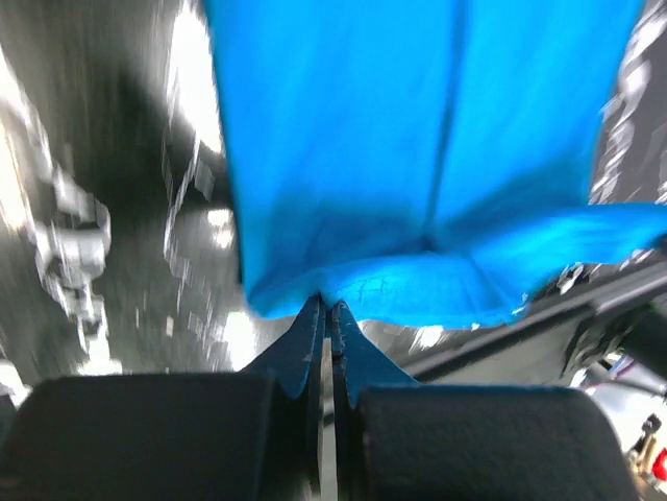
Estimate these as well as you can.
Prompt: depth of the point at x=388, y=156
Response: About 19.4 centimeters.

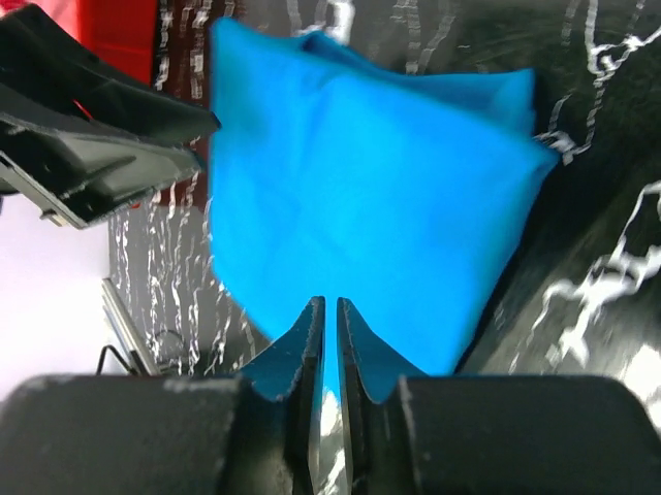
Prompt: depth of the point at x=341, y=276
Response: About 23.2 centimeters.

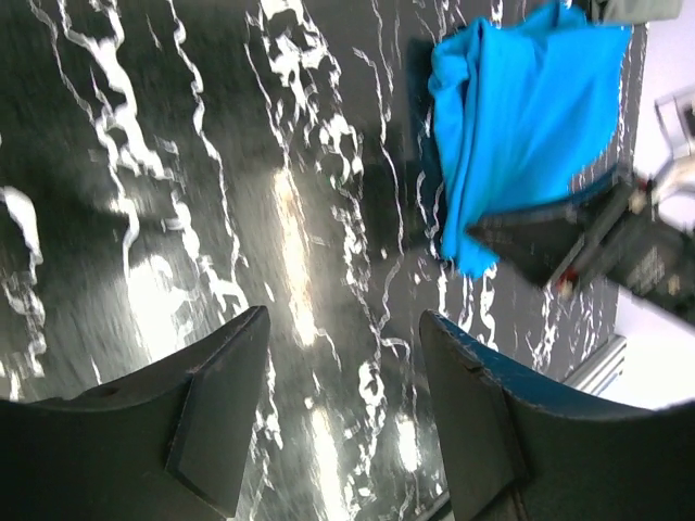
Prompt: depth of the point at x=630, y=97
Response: About 59.3 centimeters.

